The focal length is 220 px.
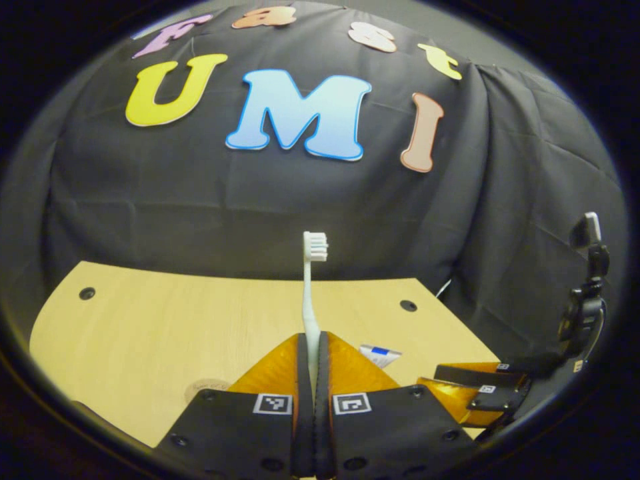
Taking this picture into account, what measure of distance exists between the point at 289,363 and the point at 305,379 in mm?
18

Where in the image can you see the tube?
(379, 355)

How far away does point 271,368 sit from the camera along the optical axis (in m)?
0.085

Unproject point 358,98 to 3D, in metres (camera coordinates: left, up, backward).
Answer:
(-0.109, 0.437, -0.453)

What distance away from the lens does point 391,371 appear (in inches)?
13.62

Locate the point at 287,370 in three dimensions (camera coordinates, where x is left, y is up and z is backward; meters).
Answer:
(0.015, -0.071, -0.084)

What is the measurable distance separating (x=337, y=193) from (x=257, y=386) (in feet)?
1.862

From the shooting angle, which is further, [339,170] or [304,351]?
[339,170]

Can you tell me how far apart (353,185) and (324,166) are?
0.342 ft

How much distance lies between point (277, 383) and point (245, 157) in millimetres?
543

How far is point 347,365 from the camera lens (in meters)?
0.090

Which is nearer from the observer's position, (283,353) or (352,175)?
(283,353)

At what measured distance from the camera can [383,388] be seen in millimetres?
67

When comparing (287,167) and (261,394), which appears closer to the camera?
(261,394)

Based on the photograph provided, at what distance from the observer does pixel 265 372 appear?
0.081 m

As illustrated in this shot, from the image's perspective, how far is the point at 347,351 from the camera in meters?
0.106

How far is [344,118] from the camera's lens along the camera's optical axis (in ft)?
1.583

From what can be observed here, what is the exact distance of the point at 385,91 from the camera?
445 mm

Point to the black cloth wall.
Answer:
(165, 193)
